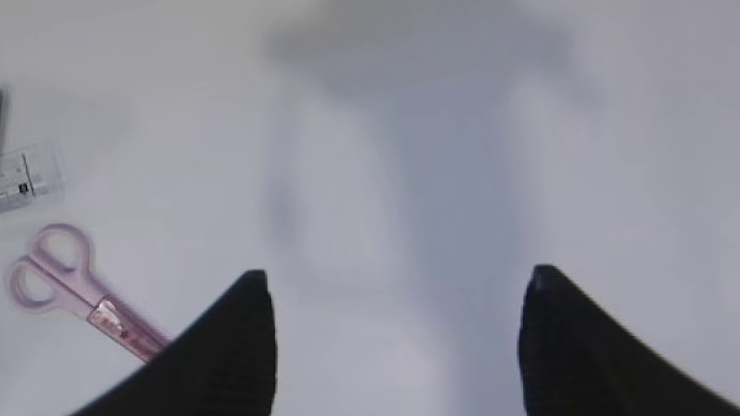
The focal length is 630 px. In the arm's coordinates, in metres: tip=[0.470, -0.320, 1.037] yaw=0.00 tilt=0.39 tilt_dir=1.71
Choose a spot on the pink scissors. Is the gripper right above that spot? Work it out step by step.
Pink scissors: pixel (78, 293)
Where the gripper would land: (411, 180)
Offset right in the image ~ -0.193 m
Offset up in the image ~ -0.065 m
Image right, in the arm's axes = (cos(yaw), sin(yaw)) = (cos(0.00), sin(0.00)) = (1.000, 0.000)
Image up, in the arm's axes = (-sin(yaw), cos(yaw)) = (0.000, 1.000)
Move = offset right * image right + offset up * image up = -0.193 * (1.000, 0.000) + (-0.065) * (0.000, 1.000) = (-0.193, -0.065) m
Target = tip + move = (0.470, -0.320) + (-0.193, -0.065) = (0.277, -0.385) m
Distance to move = sqrt((-0.193)**2 + (-0.065)**2) = 0.204 m
Lined up (within 0.02 m)? 0.204 >= 0.02, so no
